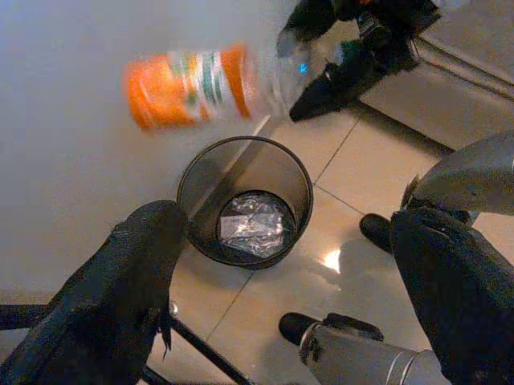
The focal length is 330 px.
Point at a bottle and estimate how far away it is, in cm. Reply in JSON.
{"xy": [173, 88], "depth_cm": 23.2}
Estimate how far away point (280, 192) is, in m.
0.793
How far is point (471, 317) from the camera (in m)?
0.069
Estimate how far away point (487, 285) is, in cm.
6.6
